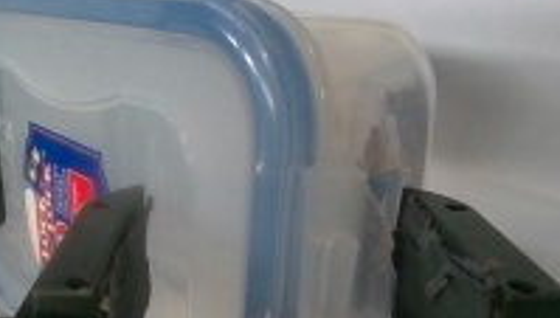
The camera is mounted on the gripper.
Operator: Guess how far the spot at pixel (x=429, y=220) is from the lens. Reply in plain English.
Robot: From the lens, the spot at pixel (x=429, y=220) is about 9.3 cm away.
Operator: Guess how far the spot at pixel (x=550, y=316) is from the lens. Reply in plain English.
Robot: From the lens, the spot at pixel (x=550, y=316) is about 7.2 cm away.
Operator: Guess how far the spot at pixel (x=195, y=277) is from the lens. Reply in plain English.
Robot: From the lens, the spot at pixel (x=195, y=277) is about 8.9 cm away.
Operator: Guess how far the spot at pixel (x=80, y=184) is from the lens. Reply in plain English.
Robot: From the lens, the spot at pixel (x=80, y=184) is about 11.9 cm away.
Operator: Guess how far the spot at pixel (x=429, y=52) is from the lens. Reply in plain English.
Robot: From the lens, the spot at pixel (x=429, y=52) is about 17.7 cm away.
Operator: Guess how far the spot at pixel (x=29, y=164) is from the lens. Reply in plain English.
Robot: From the lens, the spot at pixel (x=29, y=164) is about 14.2 cm away.
